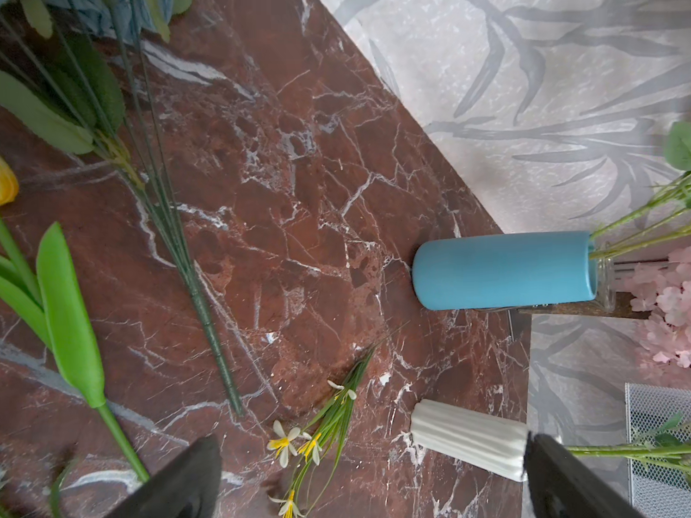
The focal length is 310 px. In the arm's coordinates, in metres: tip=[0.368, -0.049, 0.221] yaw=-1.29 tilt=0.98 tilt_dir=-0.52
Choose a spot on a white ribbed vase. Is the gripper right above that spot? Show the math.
White ribbed vase: at (478, 438)
Spot straight below the gripper: (172, 377)
Gap right in the picture ≈ 0.287 m
Gap up in the picture ≈ -0.086 m
Picture right, in the arm's axes = (cos(yaw), sin(yaw)) = (cos(-1.29), sin(-1.29)) = (0.277, -0.961)
Picture up, in the arm's axes = (-sin(yaw), cos(yaw)) = (0.961, 0.277)
Move = gap right × picture right + gap up × picture up = 0.287 × (0.277, -0.961) + (-0.086) × (0.961, 0.277) = (-0.003, -0.300) m
Target = tip + move = (0.368, -0.049) + (-0.003, -0.300) = (0.365, -0.349) m
Length of the move = √((-0.003)² + (-0.300)²) = 0.300 m
Lined up (within 0.02 m)? 0.300 ≥ 0.02, so no
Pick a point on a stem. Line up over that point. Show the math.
Stem: at (104, 411)
Spot straight below the gripper: (172, 377)
Gap right in the picture ≈ -0.039 m
Gap up in the picture ≈ -0.015 m
Picture right, in the arm's axes = (cos(yaw), sin(yaw)) = (cos(-1.29), sin(-1.29)) = (0.277, -0.961)
Picture up, in the arm's axes = (-sin(yaw), cos(yaw)) = (0.961, 0.277)
Move = gap right × picture right + gap up × picture up = -0.039 × (0.277, -0.961) + (-0.015) × (0.961, 0.277) = (-0.025, 0.033) m
Target = tip + move = (0.368, -0.049) + (-0.025, 0.033) = (0.343, -0.016) m
Length of the move = √((-0.025)² + 0.033²) = 0.041 m
Lined up to begin with (within 0.02 m)? 0.041 ≥ 0.02, so no
